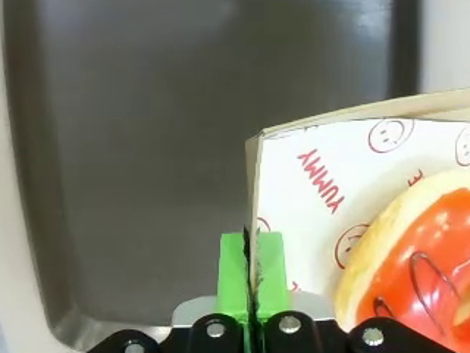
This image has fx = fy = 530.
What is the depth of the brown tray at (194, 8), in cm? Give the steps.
Actual size ≈ 28.8 cm
Edges: (8, 92), (417, 66)
Size in the image = √((417 - 8)² + (92 - 66)²) = 410 px
Distance = focal length × actual size / size in the image = 530 × 28.8 / 410 = 37.2 cm
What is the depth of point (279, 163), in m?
0.152
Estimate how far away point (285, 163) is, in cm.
15.2
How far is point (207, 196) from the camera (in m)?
0.387
